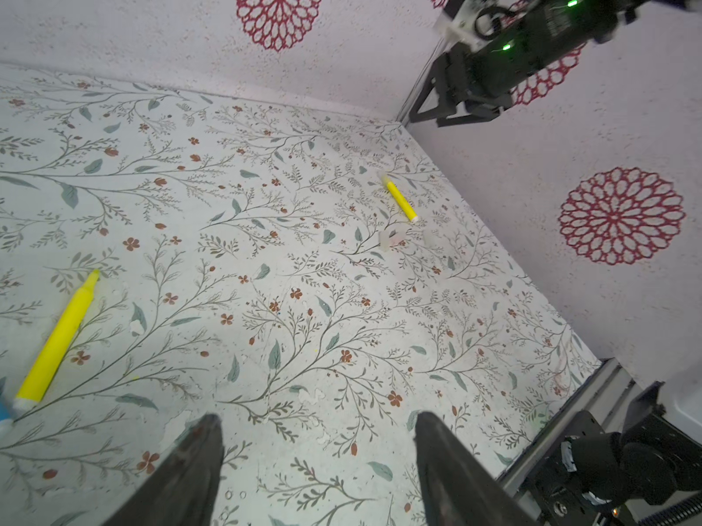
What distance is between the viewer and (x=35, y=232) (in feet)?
0.890

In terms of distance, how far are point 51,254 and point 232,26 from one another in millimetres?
480

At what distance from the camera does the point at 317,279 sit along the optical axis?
0.408m

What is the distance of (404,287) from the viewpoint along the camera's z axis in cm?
48.0

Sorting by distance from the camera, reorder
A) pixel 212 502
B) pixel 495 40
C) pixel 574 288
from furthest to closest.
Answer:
pixel 574 288 → pixel 495 40 → pixel 212 502

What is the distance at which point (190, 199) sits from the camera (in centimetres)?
38.3

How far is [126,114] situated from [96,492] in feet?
1.494

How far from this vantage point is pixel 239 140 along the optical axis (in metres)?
0.500

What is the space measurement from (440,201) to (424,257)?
0.206 meters

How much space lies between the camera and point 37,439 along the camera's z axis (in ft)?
0.651

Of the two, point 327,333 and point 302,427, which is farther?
point 327,333

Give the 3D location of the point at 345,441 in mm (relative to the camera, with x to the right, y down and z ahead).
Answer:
(-8, 172, 306)

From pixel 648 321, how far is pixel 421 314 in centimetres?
45.1

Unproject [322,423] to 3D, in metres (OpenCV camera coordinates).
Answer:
(-0.031, 0.155, 0.305)

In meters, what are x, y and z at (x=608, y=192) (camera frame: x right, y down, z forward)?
(0.484, -0.125, 0.610)

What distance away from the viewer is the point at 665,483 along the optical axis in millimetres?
334

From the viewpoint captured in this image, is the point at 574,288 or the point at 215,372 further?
the point at 574,288

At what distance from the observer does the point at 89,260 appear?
0.924ft

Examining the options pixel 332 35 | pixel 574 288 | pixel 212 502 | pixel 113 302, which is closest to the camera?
pixel 212 502

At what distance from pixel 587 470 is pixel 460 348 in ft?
0.608

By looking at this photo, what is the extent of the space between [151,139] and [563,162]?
0.773 metres

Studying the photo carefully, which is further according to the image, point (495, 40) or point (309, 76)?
point (309, 76)

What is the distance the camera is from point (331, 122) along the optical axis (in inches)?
27.02
